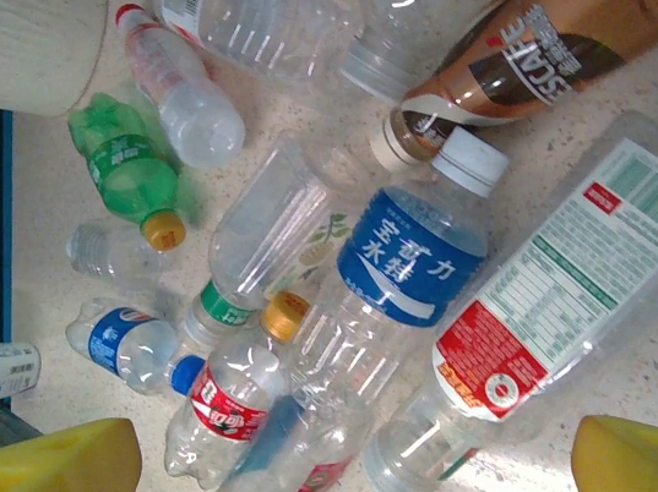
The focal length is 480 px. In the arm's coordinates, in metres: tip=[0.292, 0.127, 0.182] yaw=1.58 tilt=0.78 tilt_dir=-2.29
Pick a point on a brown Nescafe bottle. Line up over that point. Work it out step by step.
Brown Nescafe bottle: pixel (561, 27)
Where the gripper would land: (527, 360)
Error right in the picture ≈ 0.015 m
Error up in the picture ≈ 0.125 m
Picture right, in the arm's axes = (cos(yaw), sin(yaw)) = (cos(1.58), sin(1.58)) = (-0.009, 1.000)
Picture up, in the arm's axes = (-sin(yaw), cos(yaw)) = (-1.000, -0.009)
Move = error right × picture right + error up × picture up = 0.015 × (-0.009, 1.000) + 0.125 × (-1.000, -0.009) = (-0.125, 0.014) m
Target = tip + move = (0.292, 0.127) + (-0.125, 0.014) = (0.167, 0.141) m
Length of the move = √((-0.125)² + 0.014²) = 0.126 m
Lined up to begin with (within 0.02 m)? 0.126 ≥ 0.02, so no
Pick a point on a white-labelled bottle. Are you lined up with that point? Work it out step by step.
White-labelled bottle: pixel (202, 123)
Where the gripper would land: (527, 360)
Error right in the picture ≈ -0.209 m
Error up in the picture ≈ 0.136 m
Picture right, in the arm's axes = (cos(yaw), sin(yaw)) = (cos(1.58), sin(1.58)) = (-0.009, 1.000)
Picture up, in the arm's axes = (-sin(yaw), cos(yaw)) = (-1.000, -0.009)
Move = error right × picture right + error up × picture up = -0.209 × (-0.009, 1.000) + 0.136 × (-1.000, -0.009) = (-0.134, -0.210) m
Target = tip + move = (0.292, 0.127) + (-0.134, -0.210) = (0.158, -0.083) m
Length of the move = √((-0.134)² + (-0.210)²) = 0.249 m
Lined up (within 0.02 m)? 0.249 ≥ 0.02, so no
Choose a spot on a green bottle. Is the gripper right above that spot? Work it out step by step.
Green bottle: pixel (134, 180)
Where the gripper would land: (527, 360)
Error right in the picture ≈ -0.303 m
Error up in the picture ≈ 0.112 m
Picture right, in the arm's axes = (cos(yaw), sin(yaw)) = (cos(1.58), sin(1.58)) = (-0.009, 1.000)
Picture up, in the arm's axes = (-sin(yaw), cos(yaw)) = (-1.000, -0.009)
Move = error right × picture right + error up × picture up = -0.303 × (-0.009, 1.000) + 0.112 × (-1.000, -0.009) = (-0.109, -0.304) m
Target = tip + move = (0.292, 0.127) + (-0.109, -0.304) = (0.183, -0.177) m
Length of the move = √((-0.109)² + (-0.304)²) = 0.323 m
Lined up (within 0.02 m)? 0.323 ≥ 0.02, so no
